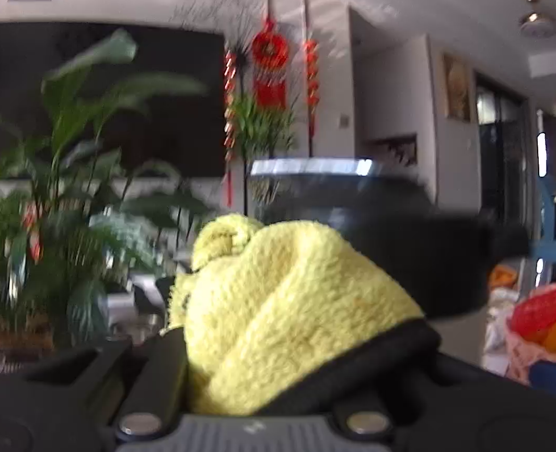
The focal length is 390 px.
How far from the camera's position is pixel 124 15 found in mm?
2093

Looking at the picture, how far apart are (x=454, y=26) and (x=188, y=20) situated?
2588 mm

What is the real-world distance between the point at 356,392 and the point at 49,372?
67 mm

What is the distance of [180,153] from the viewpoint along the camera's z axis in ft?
7.32

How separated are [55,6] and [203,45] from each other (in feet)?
3.38

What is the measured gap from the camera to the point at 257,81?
2.53 m

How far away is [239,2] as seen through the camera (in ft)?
8.05

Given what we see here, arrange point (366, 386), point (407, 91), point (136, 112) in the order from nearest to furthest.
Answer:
point (366, 386), point (136, 112), point (407, 91)

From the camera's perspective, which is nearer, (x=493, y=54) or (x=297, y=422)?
(x=297, y=422)

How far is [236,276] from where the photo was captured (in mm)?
84

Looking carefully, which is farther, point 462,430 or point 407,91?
point 407,91

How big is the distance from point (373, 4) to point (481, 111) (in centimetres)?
191.0

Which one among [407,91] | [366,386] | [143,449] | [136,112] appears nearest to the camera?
[143,449]

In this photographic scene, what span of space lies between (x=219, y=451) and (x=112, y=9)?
8.751ft

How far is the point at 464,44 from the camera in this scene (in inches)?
137.07

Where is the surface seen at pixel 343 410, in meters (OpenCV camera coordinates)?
(0.013, 0.035, 0.067)

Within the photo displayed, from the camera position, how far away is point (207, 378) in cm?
7.9

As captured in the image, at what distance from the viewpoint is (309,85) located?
2.73 m

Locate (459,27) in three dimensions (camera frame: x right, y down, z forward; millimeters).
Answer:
(1836, -1960, 3220)

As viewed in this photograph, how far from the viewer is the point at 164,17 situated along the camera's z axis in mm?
2216

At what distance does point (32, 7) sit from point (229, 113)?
1508 mm

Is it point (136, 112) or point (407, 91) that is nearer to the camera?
point (136, 112)

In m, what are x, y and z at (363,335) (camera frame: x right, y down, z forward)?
(0.018, 0.023, 0.079)
